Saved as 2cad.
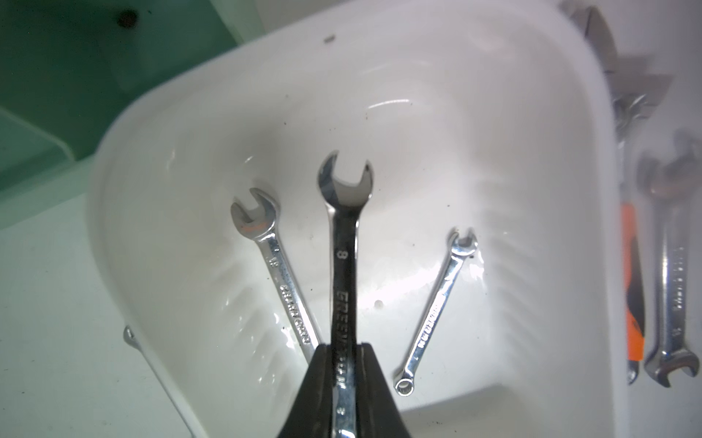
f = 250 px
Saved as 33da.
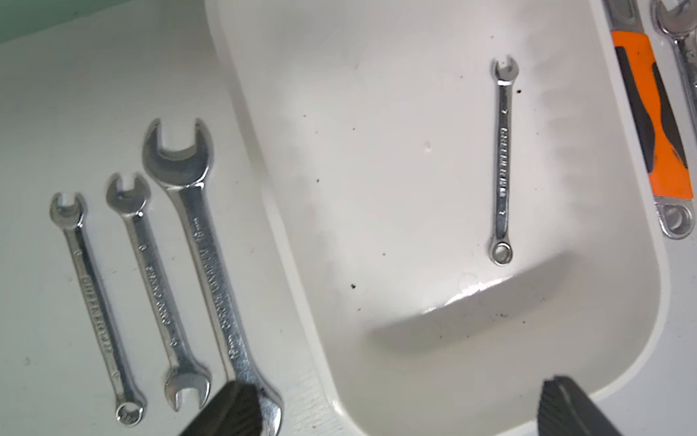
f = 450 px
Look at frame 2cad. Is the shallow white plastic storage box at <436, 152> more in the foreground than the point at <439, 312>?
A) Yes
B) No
A

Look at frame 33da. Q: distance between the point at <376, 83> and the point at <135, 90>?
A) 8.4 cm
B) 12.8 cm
B

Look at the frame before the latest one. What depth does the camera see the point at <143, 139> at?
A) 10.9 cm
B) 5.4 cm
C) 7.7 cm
C

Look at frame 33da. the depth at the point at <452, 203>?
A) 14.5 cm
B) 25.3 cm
B

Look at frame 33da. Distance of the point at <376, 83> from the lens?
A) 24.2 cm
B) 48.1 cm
A

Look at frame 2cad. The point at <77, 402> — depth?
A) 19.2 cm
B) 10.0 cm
A

